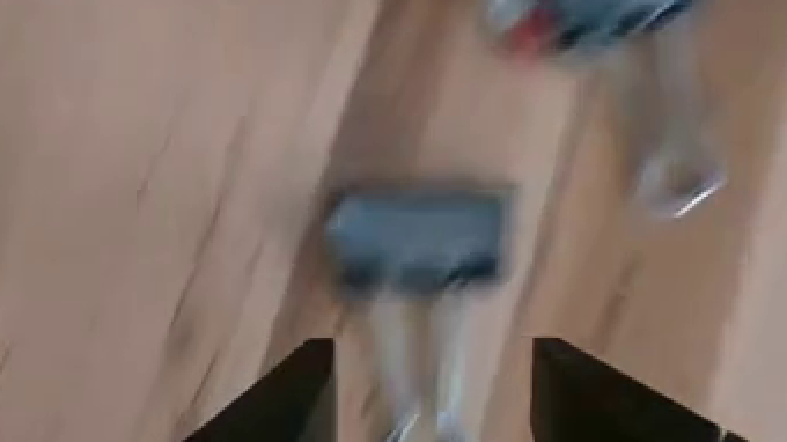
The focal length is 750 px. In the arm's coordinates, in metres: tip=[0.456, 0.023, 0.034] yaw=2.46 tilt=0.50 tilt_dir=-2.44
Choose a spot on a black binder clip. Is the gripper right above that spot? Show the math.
Black binder clip: pixel (415, 246)
Going straight down, the gripper lands at: (410, 358)
Error right in the image ≈ 0.000 m
Error up in the image ≈ 0.021 m
Image right, in the arm's axes = (cos(yaw), sin(yaw)) = (cos(2.46), sin(2.46)) = (-0.777, 0.630)
Image up, in the arm's axes = (-sin(yaw), cos(yaw)) = (-0.630, -0.777)
Move = error right × image right + error up × image up = 0.000 × (-0.777, 0.630) + 0.021 × (-0.630, -0.777) = (-0.013, -0.016) m
Target = tip + move = (0.456, 0.023) + (-0.013, -0.016) = (0.443, 0.007) m
Length of the move = √((-0.013)² + (-0.016)²) = 0.021 m
Lined up (within 0.02 m)? 0.021 ≥ 0.02, so no
